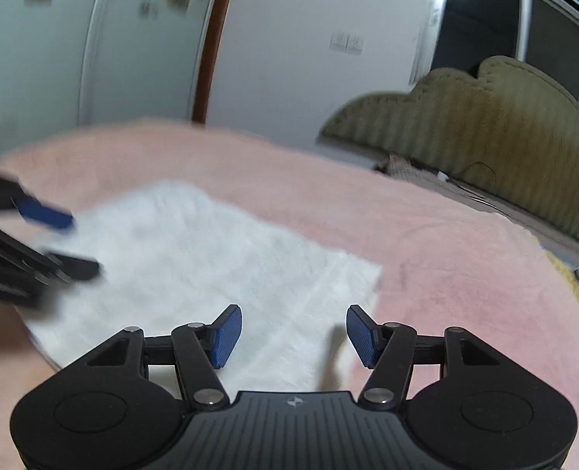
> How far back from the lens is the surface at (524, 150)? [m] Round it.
1.14 meters
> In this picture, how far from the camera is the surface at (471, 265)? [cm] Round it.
36 centimeters
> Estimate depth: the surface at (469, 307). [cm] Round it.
27 centimeters
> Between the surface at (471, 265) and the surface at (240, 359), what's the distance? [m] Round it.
0.36 meters
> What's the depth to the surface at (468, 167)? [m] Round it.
1.28 meters
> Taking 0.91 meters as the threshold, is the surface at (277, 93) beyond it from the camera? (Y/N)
Y
